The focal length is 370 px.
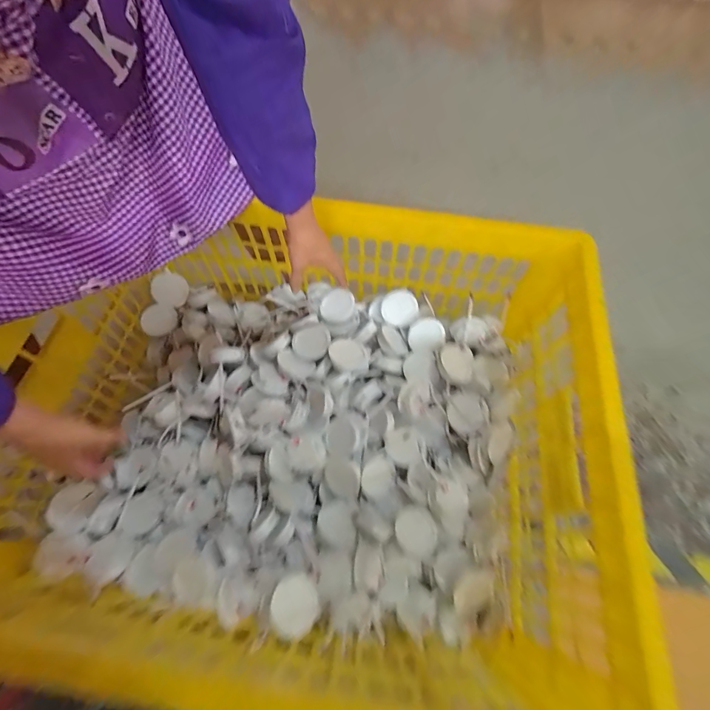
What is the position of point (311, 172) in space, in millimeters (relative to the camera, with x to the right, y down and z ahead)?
(-52, -216, 434)

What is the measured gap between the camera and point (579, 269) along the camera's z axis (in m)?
0.526

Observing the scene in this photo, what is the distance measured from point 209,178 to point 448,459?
2.028 feet

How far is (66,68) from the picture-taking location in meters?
0.371

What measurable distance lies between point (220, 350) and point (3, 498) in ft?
1.211

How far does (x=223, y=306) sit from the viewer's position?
31.68 inches

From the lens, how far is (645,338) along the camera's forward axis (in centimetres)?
97.7

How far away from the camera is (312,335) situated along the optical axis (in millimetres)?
693

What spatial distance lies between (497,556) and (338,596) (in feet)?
0.924

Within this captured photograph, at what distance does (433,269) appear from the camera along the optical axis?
66.8 centimetres

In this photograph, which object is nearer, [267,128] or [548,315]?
[267,128]

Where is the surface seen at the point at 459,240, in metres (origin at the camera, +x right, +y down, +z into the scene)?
(0.169, -0.184, 0.589)

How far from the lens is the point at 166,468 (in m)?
0.663

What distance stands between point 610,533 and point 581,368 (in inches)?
8.09

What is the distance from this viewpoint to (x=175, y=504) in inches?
25.49

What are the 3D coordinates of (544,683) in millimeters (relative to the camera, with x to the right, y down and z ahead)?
(240, 418, 465)

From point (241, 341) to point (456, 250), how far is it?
1.537 feet

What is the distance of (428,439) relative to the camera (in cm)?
68.4

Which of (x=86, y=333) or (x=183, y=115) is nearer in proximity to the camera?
(x=183, y=115)

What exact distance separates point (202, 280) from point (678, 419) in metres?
1.143

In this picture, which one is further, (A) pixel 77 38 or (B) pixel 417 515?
(B) pixel 417 515

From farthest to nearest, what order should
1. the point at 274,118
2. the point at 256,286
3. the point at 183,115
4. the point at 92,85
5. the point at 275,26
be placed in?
the point at 256,286, the point at 183,115, the point at 92,85, the point at 274,118, the point at 275,26

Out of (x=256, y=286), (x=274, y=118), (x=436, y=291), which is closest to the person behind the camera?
(x=274, y=118)
